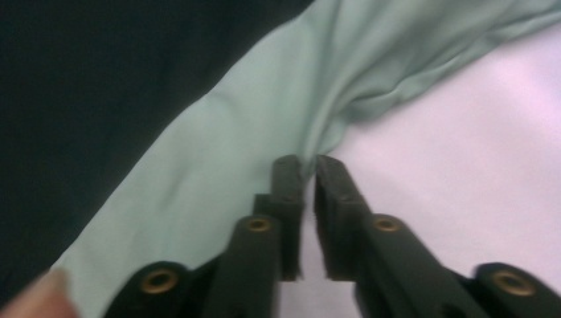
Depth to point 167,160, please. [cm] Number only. 13.7
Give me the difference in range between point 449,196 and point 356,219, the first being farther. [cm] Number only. 5.4
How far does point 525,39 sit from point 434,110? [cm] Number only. 5.3
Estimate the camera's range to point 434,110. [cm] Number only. 12.0
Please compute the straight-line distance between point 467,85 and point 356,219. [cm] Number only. 8.8
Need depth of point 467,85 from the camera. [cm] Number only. 12.0
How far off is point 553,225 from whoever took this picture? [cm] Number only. 12.6
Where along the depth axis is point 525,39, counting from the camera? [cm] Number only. 12.4
